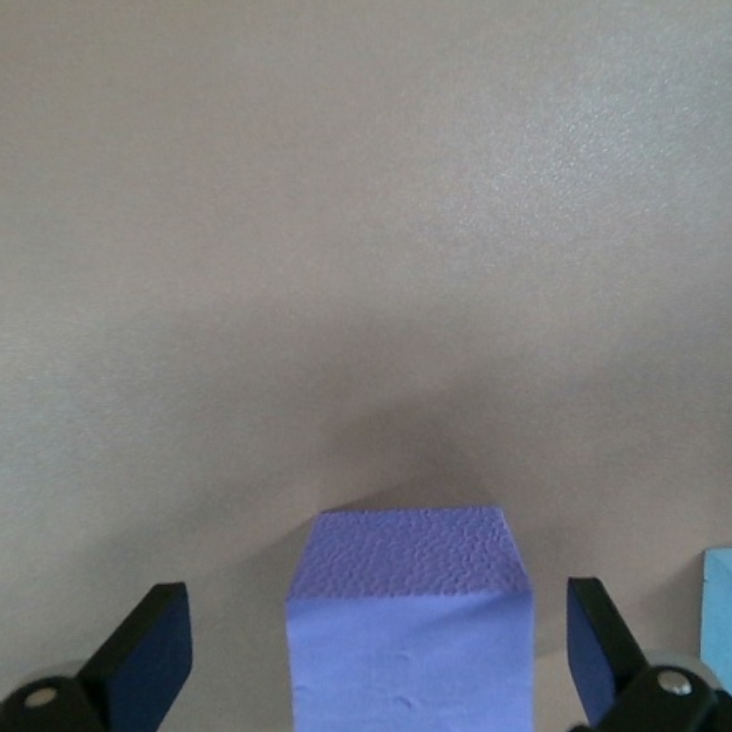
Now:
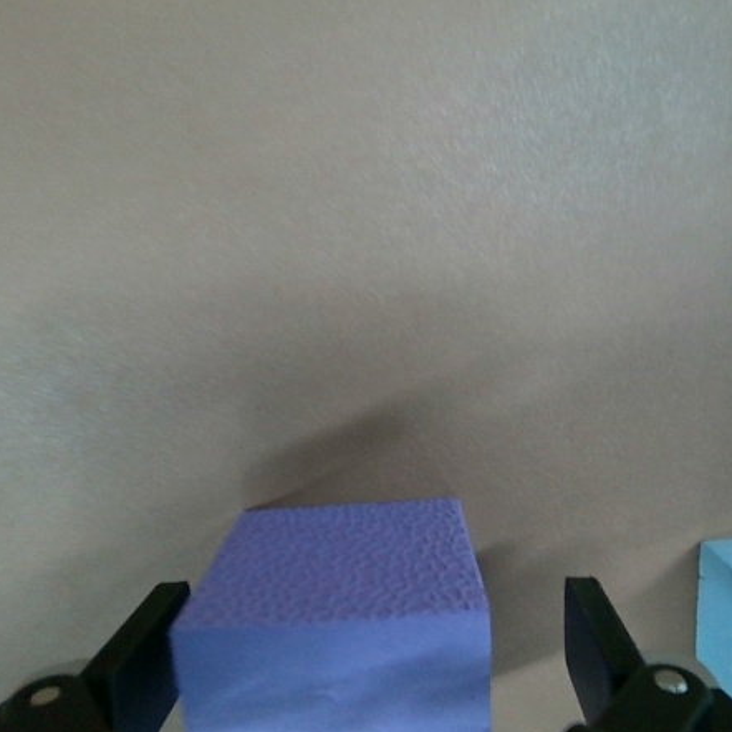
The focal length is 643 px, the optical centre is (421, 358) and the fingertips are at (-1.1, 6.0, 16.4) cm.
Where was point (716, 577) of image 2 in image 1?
[718, 580]
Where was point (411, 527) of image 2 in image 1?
[463, 528]
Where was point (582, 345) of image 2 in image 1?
[606, 380]
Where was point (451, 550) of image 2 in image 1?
[498, 547]
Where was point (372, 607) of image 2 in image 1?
[440, 587]
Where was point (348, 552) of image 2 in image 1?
[414, 546]
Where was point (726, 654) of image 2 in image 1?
[725, 645]
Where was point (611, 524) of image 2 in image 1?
[629, 532]
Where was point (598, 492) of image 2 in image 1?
[618, 505]
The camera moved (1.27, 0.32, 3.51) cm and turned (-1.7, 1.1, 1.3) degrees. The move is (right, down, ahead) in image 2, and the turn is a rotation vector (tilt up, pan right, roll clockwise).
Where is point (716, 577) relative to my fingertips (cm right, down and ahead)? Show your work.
In image 1: (718, 580)
Lens distortion: small
Without the rotation = (718, 580) rotated by (1.7, -1.1, -1.3) degrees = (705, 551)
Parallax in y = 551 - 577 = -26 px
Pixels from centre = 551 - 358 = 193 px
Depth = (focal length × move down - pixels from centre × move ahead) / parallax = (643 × 0.32 - 193 × 3.51) / (-26) = (205.76 - 677.43) / (-26) = -471.67 / (-26) = 18.1 cm
Right of the camera = (x - centre x) × depth / focal length = (716 - 421) × 18.1 / 643 = 8.3 cm
Down from the camera = (y - centre y) × depth / focal length = (577 - 358) × 18.1 / 643 = 6.2 cm
From the fingertips = (right, down, depth) - fingertips = (8.3, 6.2, 18.1) - (-1.1, 6.0, 16.4) = (9.4, 0.2, 1.7) cm
Between the fingers? no
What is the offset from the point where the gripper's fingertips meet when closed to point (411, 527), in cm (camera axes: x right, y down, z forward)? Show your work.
In image 1: (463, 528)
Lens distortion: small
Without the rotation = (463, 528) rotated by (1.7, -1.1, -1.3) degrees = (454, 507)
Parallax in x = 454 - 411 = 43 px
Pixels from centre = 454 - 421 = 33 px
Depth = (focal length × move right - pixels from centre × move ahead) / parallax = (643 × 1.27 - 33 × 3.51) / 43 = (816.61 - 115.83) / 43 = 700.78 / 43 = 16.3 cm
Right of the camera = (x - centre x) × depth / focal length = (411 - 421) × 16.3 / 643 = -0.3 cm
Down from the camera = (y - centre y) × depth / focal length = (527 - 358) × 16.3 / 643 = 4.3 cm
From the fingertips = (right, down, depth) - fingertips = (-0.3, 4.3, 16.3) - (-1.1, 6.0, 16.4) = (0.8, -1.7, -0.1) cm
Between the fingers? maybe
